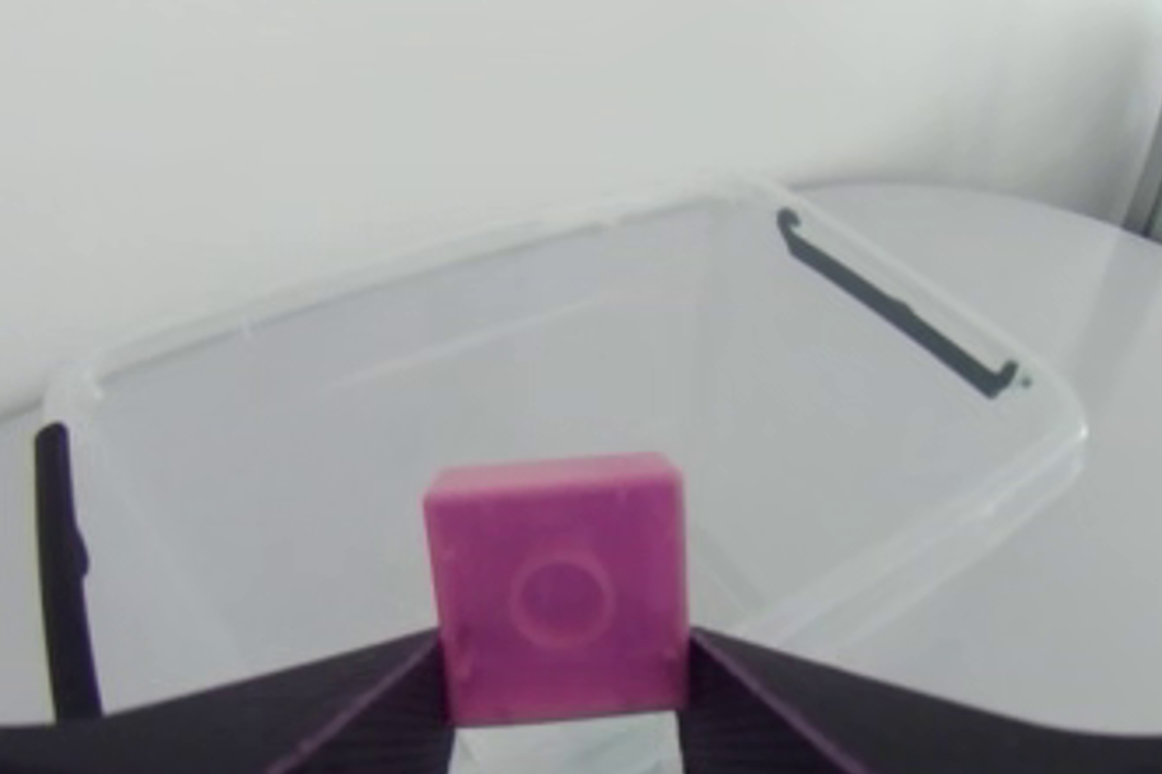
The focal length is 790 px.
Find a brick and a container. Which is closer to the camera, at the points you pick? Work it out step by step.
Brick: at (554, 593), depth ≈ 9.7 cm
Container: at (883, 422), depth ≈ 29.7 cm
Depths: 9.7 < 29.7
Answer: brick
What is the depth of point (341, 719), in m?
0.062
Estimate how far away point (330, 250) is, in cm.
53.8
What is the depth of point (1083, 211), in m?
1.098
